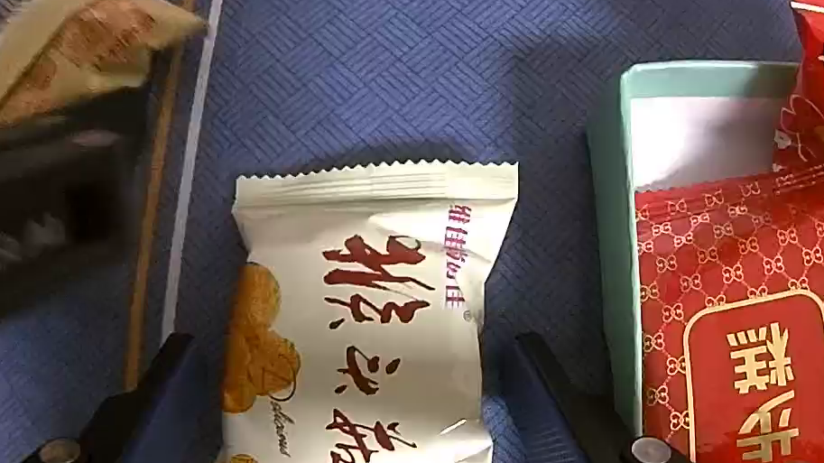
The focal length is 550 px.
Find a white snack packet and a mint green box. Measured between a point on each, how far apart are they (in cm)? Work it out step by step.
White snack packet: at (356, 440), depth ~ 9.9 cm
Mint green box: at (688, 78), depth ~ 10.1 cm
Gap in the image plane ~ 10.2 cm
Depth gap = 10.1 - 9.9 = 0.2 cm
Straight-line distance = sqrt(gap in the image plane**2 + depth gap**2) = sqrt(10.2**2 + 0.2**2) = 10.2 cm
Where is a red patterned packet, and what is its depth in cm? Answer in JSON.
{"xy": [757, 347], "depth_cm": 8.4}
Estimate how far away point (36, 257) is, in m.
0.072
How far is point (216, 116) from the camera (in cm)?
14.5
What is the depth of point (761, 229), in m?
0.095
